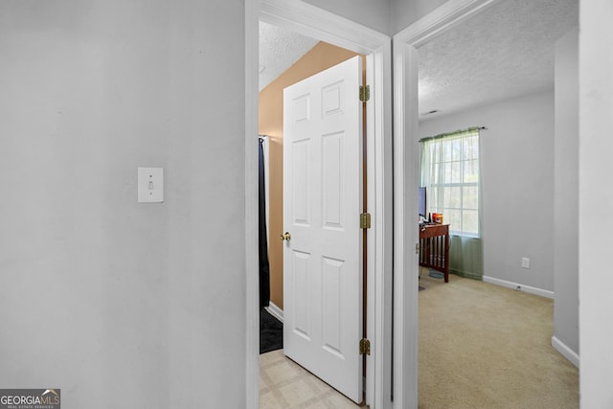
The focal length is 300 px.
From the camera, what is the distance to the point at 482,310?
3213 millimetres

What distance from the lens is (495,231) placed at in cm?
418

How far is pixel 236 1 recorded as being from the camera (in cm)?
119

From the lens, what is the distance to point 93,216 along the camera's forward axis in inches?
38.1

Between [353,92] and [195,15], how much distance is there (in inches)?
36.9

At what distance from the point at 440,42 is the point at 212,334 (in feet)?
8.93

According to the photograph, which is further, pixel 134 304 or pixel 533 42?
pixel 533 42

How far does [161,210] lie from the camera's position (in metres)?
1.07

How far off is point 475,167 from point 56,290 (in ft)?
15.7

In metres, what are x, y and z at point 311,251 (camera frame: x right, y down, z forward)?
(0.04, 0.32, 2.04)

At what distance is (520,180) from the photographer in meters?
3.90

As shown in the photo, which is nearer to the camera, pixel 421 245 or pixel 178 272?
pixel 178 272

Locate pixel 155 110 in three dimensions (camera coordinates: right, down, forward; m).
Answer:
(-0.53, -0.33, 1.06)

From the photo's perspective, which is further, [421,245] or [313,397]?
[421,245]

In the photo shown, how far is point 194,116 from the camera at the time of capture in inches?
44.2

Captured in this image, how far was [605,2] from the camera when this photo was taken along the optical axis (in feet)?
0.73

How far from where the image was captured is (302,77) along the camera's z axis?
2.54m

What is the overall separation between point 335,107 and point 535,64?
2.42 metres

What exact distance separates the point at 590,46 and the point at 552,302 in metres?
4.32

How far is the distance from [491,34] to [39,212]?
3.00 m

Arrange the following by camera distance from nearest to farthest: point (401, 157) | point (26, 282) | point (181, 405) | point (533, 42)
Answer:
point (26, 282) < point (181, 405) < point (401, 157) < point (533, 42)

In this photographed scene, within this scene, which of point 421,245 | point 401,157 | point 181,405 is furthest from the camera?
point 421,245

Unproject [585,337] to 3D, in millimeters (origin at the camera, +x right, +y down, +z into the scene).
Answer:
(213, 101, 228)
